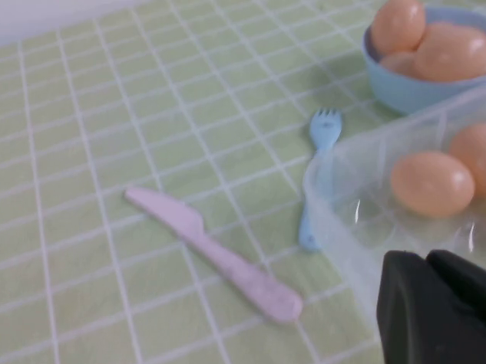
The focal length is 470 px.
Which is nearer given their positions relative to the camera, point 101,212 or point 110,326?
point 110,326

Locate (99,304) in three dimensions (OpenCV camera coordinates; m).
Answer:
(-0.097, 0.083, 0.317)

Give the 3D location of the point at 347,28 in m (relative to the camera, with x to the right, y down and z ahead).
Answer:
(0.117, -0.171, 0.523)

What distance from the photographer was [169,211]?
36.5 centimetres

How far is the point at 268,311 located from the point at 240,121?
199 millimetres

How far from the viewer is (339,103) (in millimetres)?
432

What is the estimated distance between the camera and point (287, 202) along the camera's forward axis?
0.357 m

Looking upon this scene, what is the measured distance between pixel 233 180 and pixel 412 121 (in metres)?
0.145

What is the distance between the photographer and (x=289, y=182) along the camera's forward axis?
37.1 cm

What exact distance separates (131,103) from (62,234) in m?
0.169

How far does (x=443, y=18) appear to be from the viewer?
42.3 centimetres

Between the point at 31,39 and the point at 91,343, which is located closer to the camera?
the point at 91,343

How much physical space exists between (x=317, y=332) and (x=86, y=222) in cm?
20.1

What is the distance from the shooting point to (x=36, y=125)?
1.566 ft

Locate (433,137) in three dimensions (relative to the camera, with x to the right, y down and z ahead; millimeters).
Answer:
(134, -31, 329)

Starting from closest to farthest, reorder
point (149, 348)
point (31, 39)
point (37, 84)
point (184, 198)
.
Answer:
point (149, 348) < point (184, 198) < point (37, 84) < point (31, 39)

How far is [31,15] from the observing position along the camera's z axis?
599 millimetres

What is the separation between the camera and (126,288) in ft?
1.059

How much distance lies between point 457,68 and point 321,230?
0.540 feet

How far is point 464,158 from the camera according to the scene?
0.307 m

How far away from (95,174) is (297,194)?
0.180 metres

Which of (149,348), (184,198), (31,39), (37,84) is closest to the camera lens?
(149,348)

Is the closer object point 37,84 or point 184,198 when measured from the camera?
point 184,198
